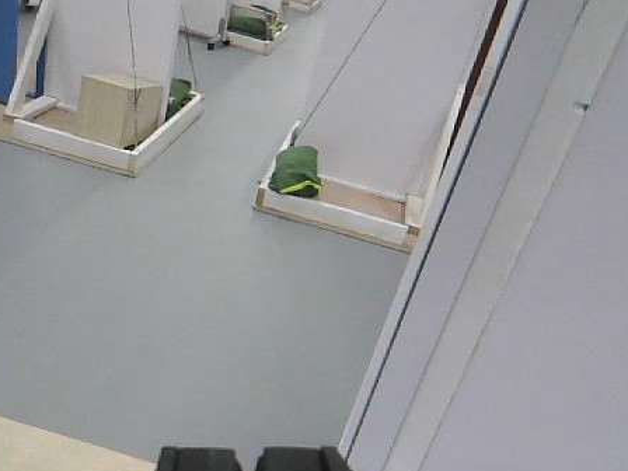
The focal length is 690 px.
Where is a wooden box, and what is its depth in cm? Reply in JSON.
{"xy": [107, 96], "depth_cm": 279.8}
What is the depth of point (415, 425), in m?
0.59
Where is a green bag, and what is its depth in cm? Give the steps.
Location: (295, 177)
Opposite edges: (274, 171), (317, 171)
Apparent size = 317 - 274 = 43 px
Physical size ~ 17.8 cm
Depth = focal length * physical size / apparent size = 690 * 17.8 / 43 = 285.6 cm
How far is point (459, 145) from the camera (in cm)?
47.4
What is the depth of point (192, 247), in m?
2.38
